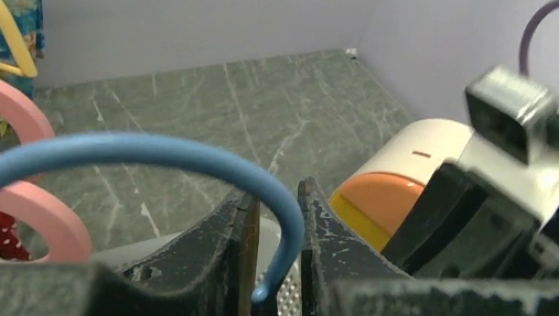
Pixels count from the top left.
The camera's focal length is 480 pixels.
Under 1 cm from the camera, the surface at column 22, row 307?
nope
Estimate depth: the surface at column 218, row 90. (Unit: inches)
36.0
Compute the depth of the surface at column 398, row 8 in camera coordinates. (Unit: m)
1.047
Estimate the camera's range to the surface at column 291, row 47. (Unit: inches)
41.3
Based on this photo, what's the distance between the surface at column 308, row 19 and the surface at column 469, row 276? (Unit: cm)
85.5
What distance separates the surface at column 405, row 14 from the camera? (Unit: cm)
103.7
